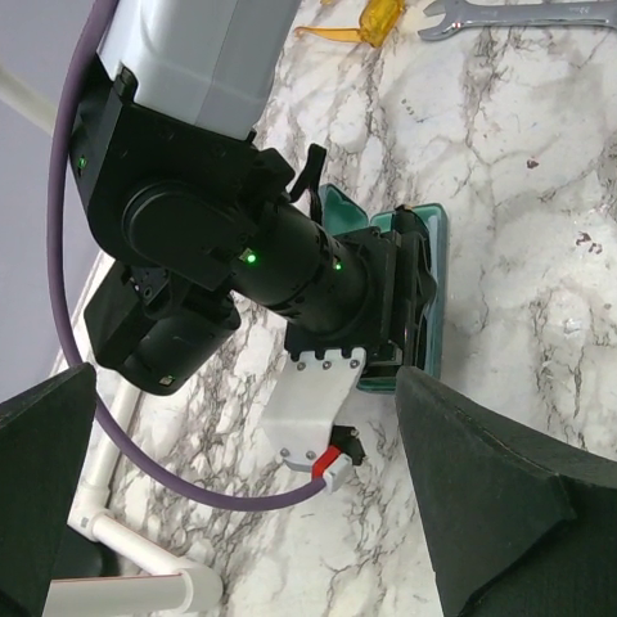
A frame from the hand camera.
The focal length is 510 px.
How far is the white pipe @ (142, 594) from my fingertips, in inches?
Approximately 11.9 in.
